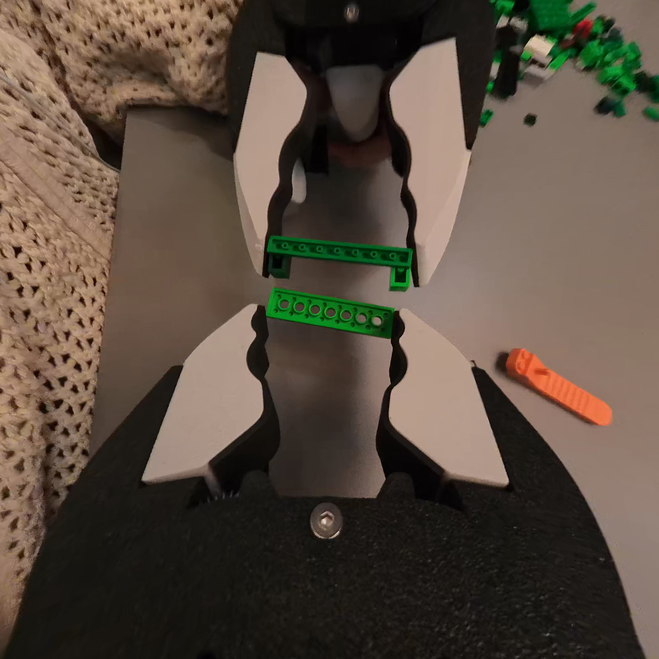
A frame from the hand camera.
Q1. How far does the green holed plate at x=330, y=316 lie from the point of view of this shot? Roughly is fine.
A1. 0.14 m

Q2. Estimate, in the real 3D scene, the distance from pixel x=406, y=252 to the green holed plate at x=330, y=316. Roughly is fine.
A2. 0.05 m

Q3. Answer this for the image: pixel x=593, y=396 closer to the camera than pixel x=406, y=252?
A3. no

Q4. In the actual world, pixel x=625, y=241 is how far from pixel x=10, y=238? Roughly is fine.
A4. 0.39 m

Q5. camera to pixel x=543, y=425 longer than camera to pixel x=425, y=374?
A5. yes

